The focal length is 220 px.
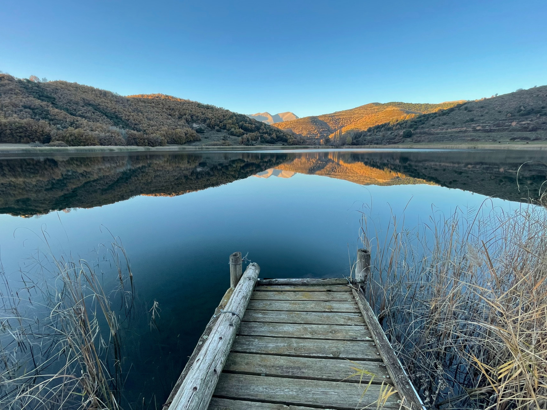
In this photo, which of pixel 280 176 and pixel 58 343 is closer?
pixel 58 343

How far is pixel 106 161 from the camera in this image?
919 inches

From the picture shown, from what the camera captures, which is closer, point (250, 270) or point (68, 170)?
point (250, 270)

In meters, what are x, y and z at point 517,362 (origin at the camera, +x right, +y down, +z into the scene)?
(1.66, 1.07, 1.54)

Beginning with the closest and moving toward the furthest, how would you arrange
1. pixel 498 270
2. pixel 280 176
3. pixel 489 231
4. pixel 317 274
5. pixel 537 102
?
pixel 498 270 → pixel 317 274 → pixel 489 231 → pixel 280 176 → pixel 537 102

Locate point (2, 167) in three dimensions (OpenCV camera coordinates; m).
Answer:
(-21.21, -2.92, 16.72)

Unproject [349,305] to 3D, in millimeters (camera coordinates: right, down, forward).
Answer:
(1092, 1447, 3213)

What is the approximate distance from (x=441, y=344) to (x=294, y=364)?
7.02 feet

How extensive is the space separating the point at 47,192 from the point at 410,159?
33.3 m

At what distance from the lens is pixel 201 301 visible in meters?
3.99

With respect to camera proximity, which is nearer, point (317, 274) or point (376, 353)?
point (376, 353)

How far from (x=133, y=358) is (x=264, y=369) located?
1.90 m

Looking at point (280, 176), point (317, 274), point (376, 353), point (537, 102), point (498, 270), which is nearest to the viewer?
point (376, 353)

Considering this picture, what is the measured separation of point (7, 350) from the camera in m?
2.75

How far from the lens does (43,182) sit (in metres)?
12.6

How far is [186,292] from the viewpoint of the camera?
13.7 feet

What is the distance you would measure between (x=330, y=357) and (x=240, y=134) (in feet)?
211

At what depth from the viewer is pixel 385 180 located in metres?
13.9

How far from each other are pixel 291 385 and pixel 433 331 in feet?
7.81

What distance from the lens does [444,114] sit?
5988cm

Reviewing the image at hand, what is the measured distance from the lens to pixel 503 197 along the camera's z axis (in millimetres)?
9439

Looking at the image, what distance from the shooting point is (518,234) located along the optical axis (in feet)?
11.5

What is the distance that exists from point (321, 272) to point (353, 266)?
0.75m
